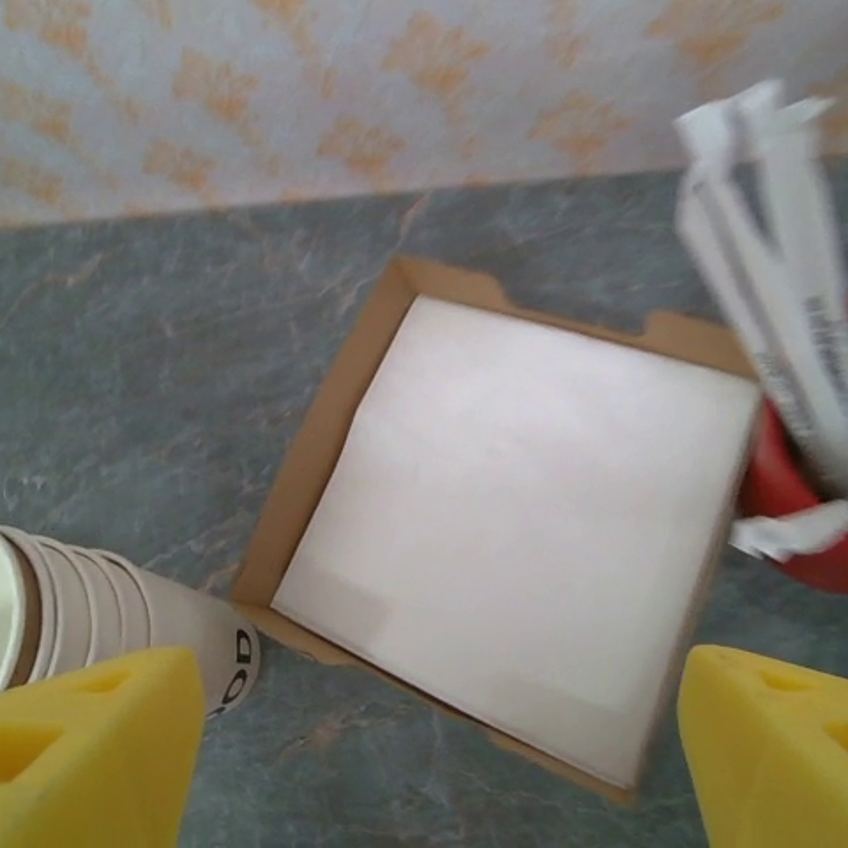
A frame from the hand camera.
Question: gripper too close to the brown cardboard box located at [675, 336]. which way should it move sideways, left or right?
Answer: Left.

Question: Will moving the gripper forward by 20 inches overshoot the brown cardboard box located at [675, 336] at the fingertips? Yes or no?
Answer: Yes.

